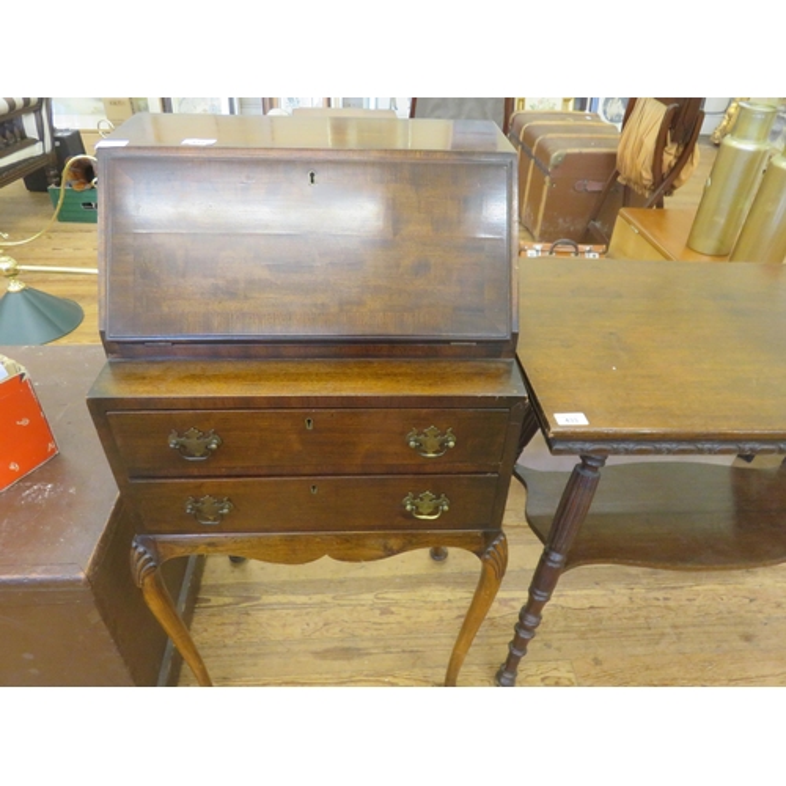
Would the mahogany writing bureau @ <310, 341> make it through a 0.3 metres-wide passage?
Nope
I'm curious how long the slant front desk lid @ <305, 238> is. [m]
0.72
Estimate how far the slant front desk lid @ <305, 238> lies from the mahogany writing bureau @ <310, 341> in the physical scene. [m]
0.18
Which is closer to where the photo was taken from, the mahogany writing bureau @ <310, 341> or the brass canister @ <733, 181>?
mahogany writing bureau
Edge to edge, how wide is the brass canister @ <733, 181> (m)?
0.13
